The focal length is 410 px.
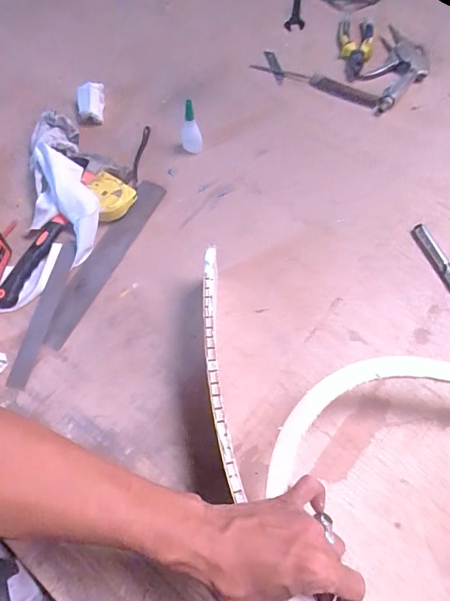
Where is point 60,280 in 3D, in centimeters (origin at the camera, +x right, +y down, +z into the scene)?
(-22.6, -2.7, 56.8)

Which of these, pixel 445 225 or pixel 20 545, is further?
pixel 445 225

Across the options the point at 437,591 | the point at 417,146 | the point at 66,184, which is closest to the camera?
the point at 437,591

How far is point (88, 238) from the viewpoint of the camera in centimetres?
57.2

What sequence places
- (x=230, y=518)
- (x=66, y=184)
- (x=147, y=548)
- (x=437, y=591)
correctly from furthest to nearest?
(x=66, y=184), (x=437, y=591), (x=230, y=518), (x=147, y=548)

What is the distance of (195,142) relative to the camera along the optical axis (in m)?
0.64

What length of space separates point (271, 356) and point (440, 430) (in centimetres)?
21.5

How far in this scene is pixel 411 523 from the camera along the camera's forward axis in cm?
45.7

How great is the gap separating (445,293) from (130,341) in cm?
42.5

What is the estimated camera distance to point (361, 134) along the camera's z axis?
65.0cm

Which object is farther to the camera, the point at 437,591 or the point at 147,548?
the point at 437,591

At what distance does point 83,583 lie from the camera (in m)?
0.43

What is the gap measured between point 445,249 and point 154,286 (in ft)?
1.32

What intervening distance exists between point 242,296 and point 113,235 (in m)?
0.21

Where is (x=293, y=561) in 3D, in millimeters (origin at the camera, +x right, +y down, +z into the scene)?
(50, 192, 306)

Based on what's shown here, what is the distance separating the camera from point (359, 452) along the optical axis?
485 millimetres

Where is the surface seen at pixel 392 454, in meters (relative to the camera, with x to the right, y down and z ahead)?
(0.195, 0.179, 0.483)

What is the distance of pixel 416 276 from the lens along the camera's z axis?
56.9cm

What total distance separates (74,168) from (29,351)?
0.27 metres

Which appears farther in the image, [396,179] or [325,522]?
[396,179]

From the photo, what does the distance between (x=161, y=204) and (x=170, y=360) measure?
0.24 metres

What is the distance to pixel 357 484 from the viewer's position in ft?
1.54

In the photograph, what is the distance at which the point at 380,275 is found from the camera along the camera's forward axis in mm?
571
